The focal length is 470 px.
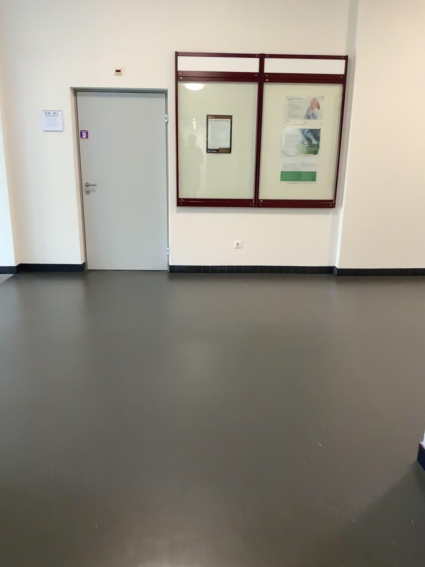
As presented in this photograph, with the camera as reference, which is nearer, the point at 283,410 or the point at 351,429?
the point at 351,429

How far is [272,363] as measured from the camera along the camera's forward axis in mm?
3289

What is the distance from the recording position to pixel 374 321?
4109 mm

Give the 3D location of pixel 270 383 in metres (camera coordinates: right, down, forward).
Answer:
(0.36, 0.64, 3.00)

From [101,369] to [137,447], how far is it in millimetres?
915

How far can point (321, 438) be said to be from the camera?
2426 mm

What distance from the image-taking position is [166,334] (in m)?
3.77

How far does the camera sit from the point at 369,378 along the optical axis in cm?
307

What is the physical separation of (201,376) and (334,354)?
1024 mm

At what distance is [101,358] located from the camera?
3.29 m

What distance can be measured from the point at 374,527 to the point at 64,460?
1.38 m

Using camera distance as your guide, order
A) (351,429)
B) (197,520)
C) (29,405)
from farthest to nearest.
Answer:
(29,405), (351,429), (197,520)

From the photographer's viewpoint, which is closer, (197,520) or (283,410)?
(197,520)

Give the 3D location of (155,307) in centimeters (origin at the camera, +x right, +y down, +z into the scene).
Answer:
(-54, 24, 436)

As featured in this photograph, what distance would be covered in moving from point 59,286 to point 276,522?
145 inches

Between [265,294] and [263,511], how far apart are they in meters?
3.05

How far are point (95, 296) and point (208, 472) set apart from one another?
2808 millimetres

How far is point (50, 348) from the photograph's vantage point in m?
3.45

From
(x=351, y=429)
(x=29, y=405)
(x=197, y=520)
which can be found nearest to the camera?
(x=197, y=520)

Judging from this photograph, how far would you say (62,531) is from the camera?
181cm

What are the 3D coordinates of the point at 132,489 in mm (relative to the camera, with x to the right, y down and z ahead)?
(-346, 892, 2035)

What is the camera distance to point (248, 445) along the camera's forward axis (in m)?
2.36
